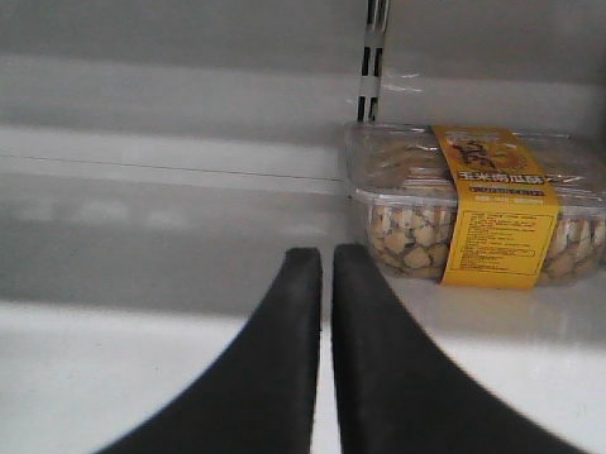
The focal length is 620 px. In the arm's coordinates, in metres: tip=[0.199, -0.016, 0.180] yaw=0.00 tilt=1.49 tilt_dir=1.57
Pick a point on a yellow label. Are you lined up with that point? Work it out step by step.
Yellow label: at (488, 201)
Going straight down, the gripper lands at: (323, 291)
Error right in the picture: about 0.134 m
Error up in the picture: about 0.292 m
Picture right, in the arm's axes = (cos(yaw), sin(yaw)) = (cos(0.00), sin(0.00)) = (1.000, 0.000)
Picture up, in the arm's axes = (-sin(yaw), cos(yaw)) = (0.000, 1.000)
Move = error right * picture right + error up * picture up = 0.134 * (1.000, 0.000) + 0.292 * (0.000, 1.000) = (0.134, 0.292) m
Goal = tip + move = (0.199, -0.016) + (0.134, 0.292) = (0.333, 0.276) m
Distance to move = sqrt(0.134^2 + 0.292^2) = 0.321 m
Lined up (within 0.02 m)? 0.321 >= 0.02, so no
